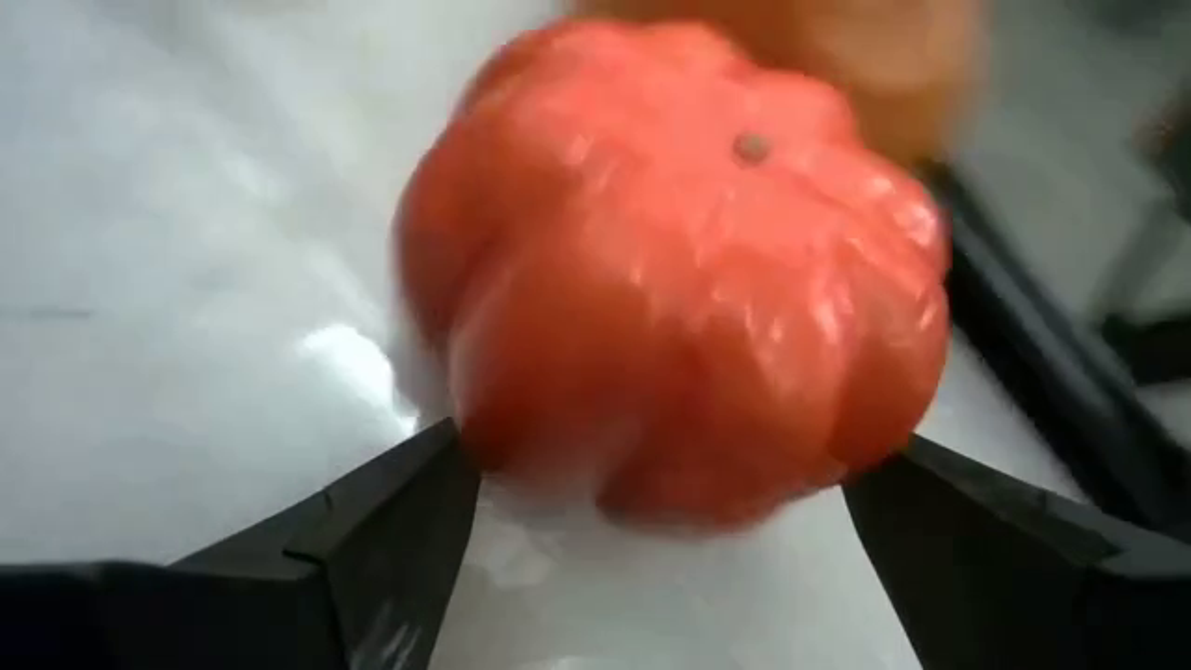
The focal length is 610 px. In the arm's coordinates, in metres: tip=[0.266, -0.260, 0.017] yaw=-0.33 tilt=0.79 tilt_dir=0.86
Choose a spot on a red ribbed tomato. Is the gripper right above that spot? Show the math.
Red ribbed tomato: pixel (680, 298)
Spot straight below the gripper: (659, 441)
Offset right in the picture ≈ -0.018 m (as if seen from straight overhead; perspective puts the point's pixel right of the landing spot)
Offset up in the picture ≈ 0.007 m
Picture right, in the arm's axes = (cos(yaw), sin(yaw)) = (cos(-0.33), sin(-0.33)) = (0.946, -0.324)
Picture up, in the arm's axes = (-sin(yaw), cos(yaw)) = (0.324, 0.946)
Move = offset right × picture right + offset up × picture up = -0.018 × (0.946, -0.324) + 0.007 × (0.324, 0.946) = (-0.015, 0.012) m
Target = tip + move = (0.266, -0.260) + (-0.015, 0.012) = (0.251, -0.248) m
Length of the move = √((-0.015)² + 0.012²) = 0.019 m
Lined up (within 0.02 m)? 0.019 < 0.02, so yes
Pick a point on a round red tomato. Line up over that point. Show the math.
Round red tomato: pixel (680, 345)
Spot straight below the gripper: (659, 441)
Offset right in the picture ≈ -0.018 m (as if seen from straight overhead; perspective puts the point's pixel right of the landing spot)
Offset up in the picture ≈ 0.002 m
Picture right, in the arm's axes = (cos(yaw), sin(yaw)) = (cos(-0.33), sin(-0.33)) = (0.946, -0.324)
Picture up, in the arm's axes = (-sin(yaw), cos(yaw)) = (0.324, 0.946)
Move = offset right × picture right + offset up × picture up = -0.018 × (0.946, -0.324) + 0.002 × (0.324, 0.946) = (-0.016, 0.008) m
Target = tip + move = (0.266, -0.260) + (-0.016, 0.008) = (0.250, -0.252) m
Length of the move = √((-0.016)² + 0.008²) = 0.018 m
Already lined up (within 0.02 m)? 0.018 < 0.02, so yes
